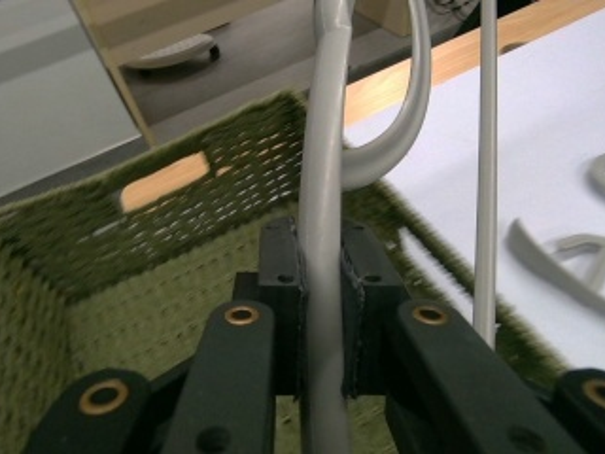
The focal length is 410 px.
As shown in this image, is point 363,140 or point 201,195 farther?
point 363,140

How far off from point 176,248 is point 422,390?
337mm

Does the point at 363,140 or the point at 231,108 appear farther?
the point at 231,108

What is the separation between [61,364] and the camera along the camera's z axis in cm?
30.0

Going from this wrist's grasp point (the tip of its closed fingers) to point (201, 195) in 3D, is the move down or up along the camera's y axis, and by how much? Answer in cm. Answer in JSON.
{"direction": "up", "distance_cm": 3.5}

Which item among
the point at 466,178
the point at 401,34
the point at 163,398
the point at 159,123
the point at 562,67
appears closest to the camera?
the point at 163,398

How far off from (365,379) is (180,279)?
11.95 inches

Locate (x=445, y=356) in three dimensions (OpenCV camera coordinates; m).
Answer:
(0.022, 0.020, 0.064)

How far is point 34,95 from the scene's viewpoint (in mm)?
1162

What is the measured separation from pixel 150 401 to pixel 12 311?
0.271 metres

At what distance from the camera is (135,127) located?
1.407m

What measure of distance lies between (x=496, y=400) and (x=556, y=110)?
48.5cm

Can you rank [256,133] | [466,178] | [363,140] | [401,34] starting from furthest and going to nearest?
[401,34]
[363,140]
[466,178]
[256,133]

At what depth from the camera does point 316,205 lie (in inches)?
3.59

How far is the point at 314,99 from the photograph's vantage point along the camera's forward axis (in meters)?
0.100

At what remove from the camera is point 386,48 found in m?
1.728

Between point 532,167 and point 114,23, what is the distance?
4.095ft

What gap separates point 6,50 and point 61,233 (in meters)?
1.086

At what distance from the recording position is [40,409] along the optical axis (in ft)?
0.816

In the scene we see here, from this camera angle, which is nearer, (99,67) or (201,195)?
(201,195)

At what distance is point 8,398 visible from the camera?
22.0cm

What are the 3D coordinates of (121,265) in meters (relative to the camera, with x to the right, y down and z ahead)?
(-0.162, 0.035, 0.355)

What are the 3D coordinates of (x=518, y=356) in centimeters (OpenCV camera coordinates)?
(9.8, 5.9, 19.3)

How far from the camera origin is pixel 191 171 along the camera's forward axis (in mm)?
473

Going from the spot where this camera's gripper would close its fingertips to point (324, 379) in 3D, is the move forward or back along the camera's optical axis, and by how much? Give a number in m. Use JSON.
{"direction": "back", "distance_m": 0.031}

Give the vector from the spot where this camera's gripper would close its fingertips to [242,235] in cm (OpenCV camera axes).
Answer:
(-5.7, 0.1, 26.9)

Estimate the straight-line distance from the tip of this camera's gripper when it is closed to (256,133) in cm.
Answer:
24.6
